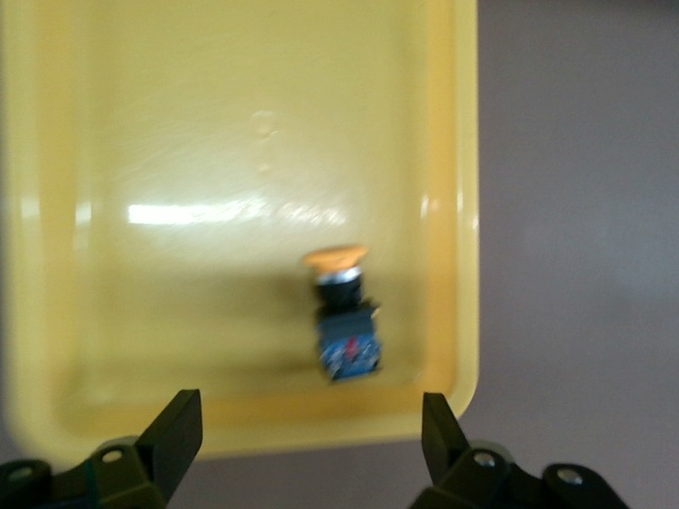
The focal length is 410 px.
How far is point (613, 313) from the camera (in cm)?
31.0
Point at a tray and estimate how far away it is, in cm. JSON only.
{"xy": [128, 139], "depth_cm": 24.8}
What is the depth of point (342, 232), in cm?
27.2
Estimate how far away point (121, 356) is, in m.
0.249
